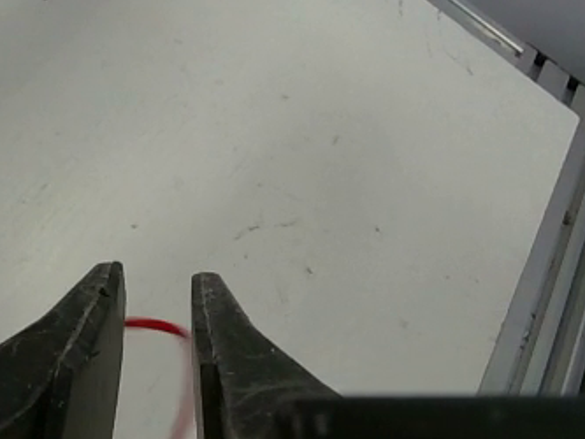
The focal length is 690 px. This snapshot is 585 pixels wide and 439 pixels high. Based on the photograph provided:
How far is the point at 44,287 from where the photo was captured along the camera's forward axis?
0.286 meters

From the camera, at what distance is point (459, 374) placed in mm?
366

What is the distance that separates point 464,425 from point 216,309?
0.276ft

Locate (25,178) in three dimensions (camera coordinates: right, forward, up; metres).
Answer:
(-0.122, 0.302, 0.019)

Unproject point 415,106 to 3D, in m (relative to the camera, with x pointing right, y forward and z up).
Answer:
(0.072, 0.432, 0.069)

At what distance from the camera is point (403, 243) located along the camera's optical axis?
38.4cm

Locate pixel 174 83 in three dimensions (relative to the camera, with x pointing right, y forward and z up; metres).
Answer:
(-0.063, 0.361, 0.072)

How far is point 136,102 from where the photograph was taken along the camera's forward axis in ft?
1.130

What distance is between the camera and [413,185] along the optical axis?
0.405 metres

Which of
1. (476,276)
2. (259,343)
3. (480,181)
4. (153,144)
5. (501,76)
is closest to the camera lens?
(259,343)

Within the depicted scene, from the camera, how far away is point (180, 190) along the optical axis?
1.102 ft

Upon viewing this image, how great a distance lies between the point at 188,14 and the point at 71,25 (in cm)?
7.0

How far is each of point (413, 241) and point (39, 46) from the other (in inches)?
8.76

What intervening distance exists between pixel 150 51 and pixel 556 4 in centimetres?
31.4

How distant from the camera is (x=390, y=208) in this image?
39.1 cm

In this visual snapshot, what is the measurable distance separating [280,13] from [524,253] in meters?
0.199

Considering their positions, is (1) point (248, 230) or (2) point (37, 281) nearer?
(2) point (37, 281)

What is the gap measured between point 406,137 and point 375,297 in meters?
0.107

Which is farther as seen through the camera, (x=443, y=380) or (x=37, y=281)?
(x=443, y=380)

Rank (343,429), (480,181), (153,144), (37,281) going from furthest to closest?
(480,181) → (153,144) → (37,281) → (343,429)

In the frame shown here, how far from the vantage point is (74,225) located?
30.4 centimetres

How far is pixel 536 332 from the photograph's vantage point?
1.355 ft

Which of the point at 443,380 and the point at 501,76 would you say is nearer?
the point at 443,380
